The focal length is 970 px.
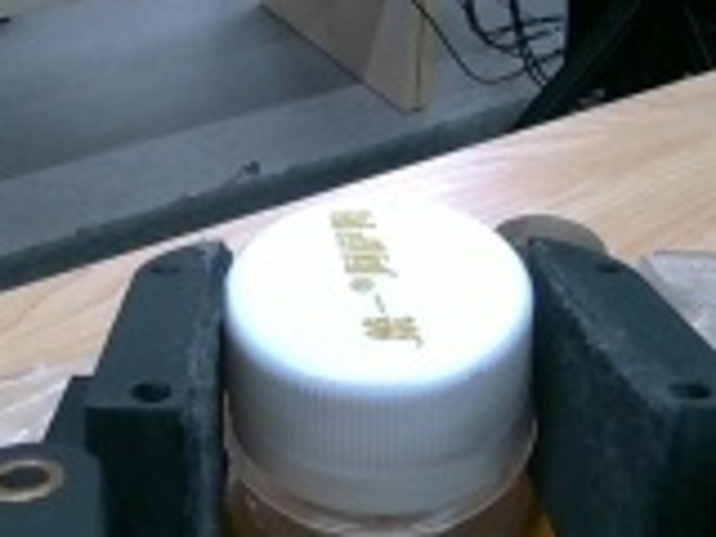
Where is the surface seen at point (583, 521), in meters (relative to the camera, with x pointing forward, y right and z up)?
(0.083, 0.019, -0.021)

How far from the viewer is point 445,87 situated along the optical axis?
5.862 feet

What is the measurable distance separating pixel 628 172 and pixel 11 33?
5.894ft

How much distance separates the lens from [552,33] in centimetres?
188.8

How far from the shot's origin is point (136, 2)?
2124 mm

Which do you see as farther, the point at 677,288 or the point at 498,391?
the point at 677,288

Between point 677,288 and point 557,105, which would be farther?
point 557,105

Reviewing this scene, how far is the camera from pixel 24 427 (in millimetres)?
230

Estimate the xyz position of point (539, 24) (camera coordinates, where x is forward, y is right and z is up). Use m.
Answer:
(1.861, 0.336, 0.459)

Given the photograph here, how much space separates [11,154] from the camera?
5.301 ft

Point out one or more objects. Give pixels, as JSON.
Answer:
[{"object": "white cap", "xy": [378, 319]}]

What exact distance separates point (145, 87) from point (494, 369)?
181.8 centimetres

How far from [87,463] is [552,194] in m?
0.408

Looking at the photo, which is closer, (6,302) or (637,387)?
(637,387)

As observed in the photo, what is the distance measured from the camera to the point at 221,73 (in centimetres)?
186.9

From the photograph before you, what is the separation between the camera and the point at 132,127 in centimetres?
169.8

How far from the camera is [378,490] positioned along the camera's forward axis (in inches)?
3.25

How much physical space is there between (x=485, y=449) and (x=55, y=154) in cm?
163.7
